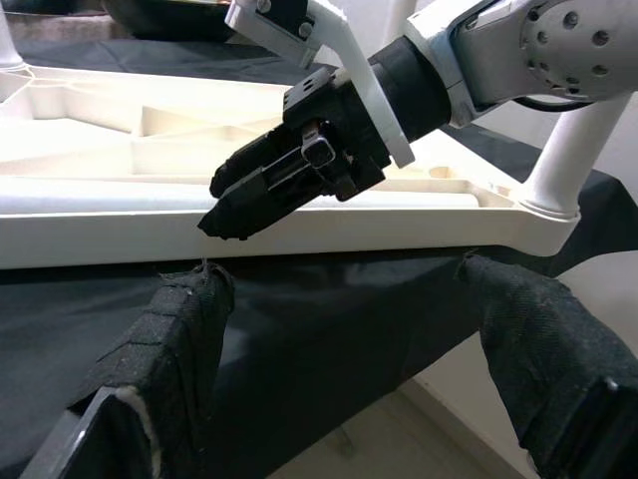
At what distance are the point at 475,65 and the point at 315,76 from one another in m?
0.075

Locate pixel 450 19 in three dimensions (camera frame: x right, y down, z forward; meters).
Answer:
(0.056, -0.097, 0.178)

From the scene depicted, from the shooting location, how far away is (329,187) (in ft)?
0.650

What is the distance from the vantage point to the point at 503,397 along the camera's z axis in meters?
0.082

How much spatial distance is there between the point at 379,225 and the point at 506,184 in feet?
0.480

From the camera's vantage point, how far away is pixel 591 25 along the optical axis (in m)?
0.154

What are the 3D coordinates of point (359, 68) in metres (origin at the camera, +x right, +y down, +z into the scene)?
(0.015, -0.072, 0.169)

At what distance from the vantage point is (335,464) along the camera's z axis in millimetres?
824

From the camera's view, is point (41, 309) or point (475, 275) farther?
point (41, 309)

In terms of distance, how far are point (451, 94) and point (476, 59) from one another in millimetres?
18

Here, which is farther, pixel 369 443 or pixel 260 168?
pixel 369 443

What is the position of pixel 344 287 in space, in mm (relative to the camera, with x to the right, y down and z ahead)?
(13, 30, 256)

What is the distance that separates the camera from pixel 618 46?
15.2 centimetres

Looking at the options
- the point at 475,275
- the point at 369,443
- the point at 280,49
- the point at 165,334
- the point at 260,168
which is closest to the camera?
the point at 165,334

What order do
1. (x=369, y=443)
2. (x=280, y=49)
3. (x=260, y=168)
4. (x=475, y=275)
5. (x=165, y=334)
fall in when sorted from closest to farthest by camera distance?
(x=165, y=334) → (x=475, y=275) → (x=280, y=49) → (x=260, y=168) → (x=369, y=443)

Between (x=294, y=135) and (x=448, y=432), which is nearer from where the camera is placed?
(x=294, y=135)

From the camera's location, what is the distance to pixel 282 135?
0.697ft

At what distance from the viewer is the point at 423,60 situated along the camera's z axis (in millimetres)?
187

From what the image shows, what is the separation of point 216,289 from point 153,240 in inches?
6.10

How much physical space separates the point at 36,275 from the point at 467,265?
21.6 centimetres

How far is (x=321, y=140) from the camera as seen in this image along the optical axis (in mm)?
175

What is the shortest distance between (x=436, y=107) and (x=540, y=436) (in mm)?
160

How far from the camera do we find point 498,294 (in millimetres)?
87
